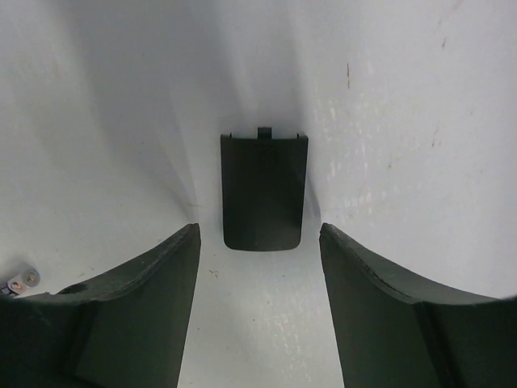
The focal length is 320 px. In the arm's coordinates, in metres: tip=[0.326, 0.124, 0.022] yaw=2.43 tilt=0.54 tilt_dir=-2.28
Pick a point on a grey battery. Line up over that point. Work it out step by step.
Grey battery: at (27, 279)
Spot straight below the gripper: (259, 228)
Gap right in the image: about -0.118 m
Gap up in the image: about -0.027 m
Image right, in the arm's axes = (cos(yaw), sin(yaw)) = (cos(2.43), sin(2.43)) = (-0.757, 0.653)
Image up, in the arm's axes = (-sin(yaw), cos(yaw)) = (-0.653, -0.757)
Move = gap right * image right + gap up * image up = -0.118 * (-0.757, 0.653) + (-0.027) * (-0.653, -0.757) = (0.107, -0.057) m
Target = tip + move = (0.326, 0.124) + (0.107, -0.057) = (0.433, 0.067) m
Length of the move = sqrt(0.107^2 + (-0.057)^2) = 0.121 m
Lined up to begin with (within 0.02 m)? 0.121 >= 0.02, so no
